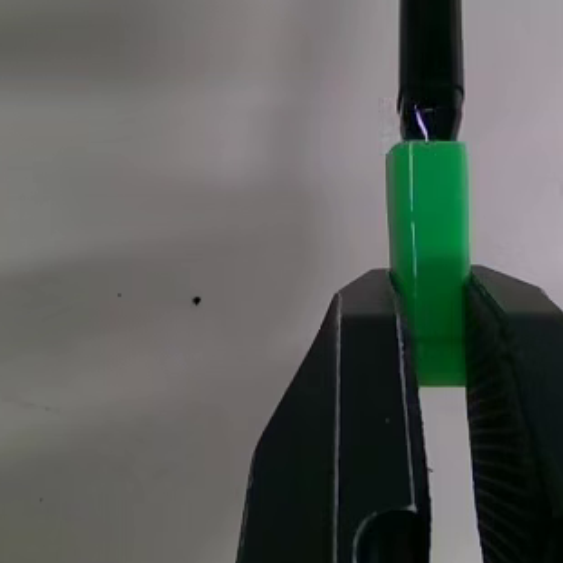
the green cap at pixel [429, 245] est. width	11 millimeters
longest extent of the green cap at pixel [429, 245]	34 millimeters
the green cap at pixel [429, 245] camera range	98 millimeters
